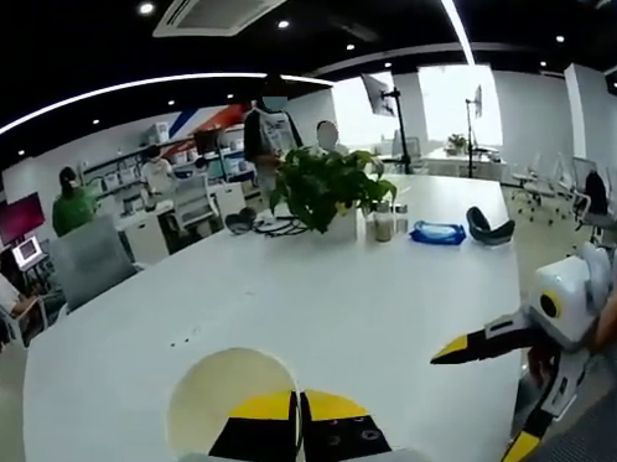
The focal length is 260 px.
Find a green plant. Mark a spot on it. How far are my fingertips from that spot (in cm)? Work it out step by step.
Where the fingertips would meet: at (289, 367), depth ≈ 12.4 cm
Green plant: at (320, 186), depth ≈ 69.2 cm
Forward = object depth − fingertip depth = 69.2 − 12.4 = 56.8 cm
Right of the fingertips ≈ 7.2 cm
Down from the fingertips ≈ -26.9 cm
Total distance = √(forward² + right² + down²) = √(56.8² + 7.2² + (-26.9)²) = 63.3 cm
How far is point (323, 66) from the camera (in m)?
4.28
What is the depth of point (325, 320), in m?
0.50
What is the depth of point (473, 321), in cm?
39.7
